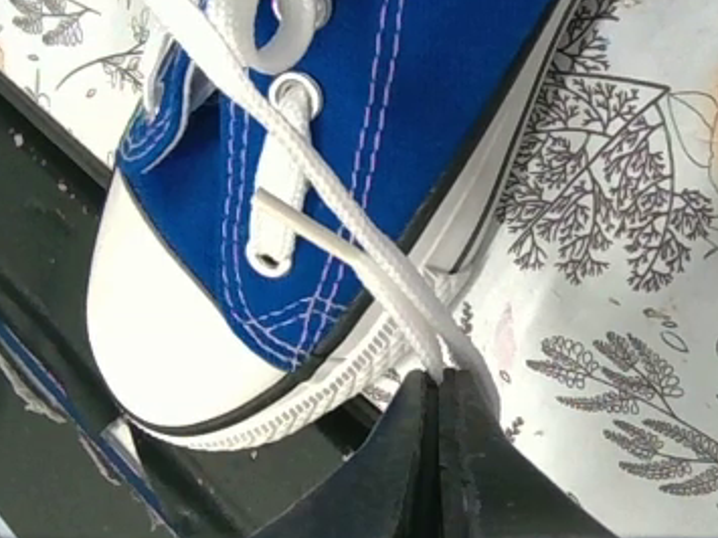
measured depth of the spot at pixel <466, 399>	0.125 m
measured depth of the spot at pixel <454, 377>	0.137 m
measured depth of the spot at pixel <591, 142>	0.176 m
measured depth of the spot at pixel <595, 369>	0.180 m
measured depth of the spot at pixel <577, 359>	0.182 m
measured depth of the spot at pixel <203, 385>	0.195 m
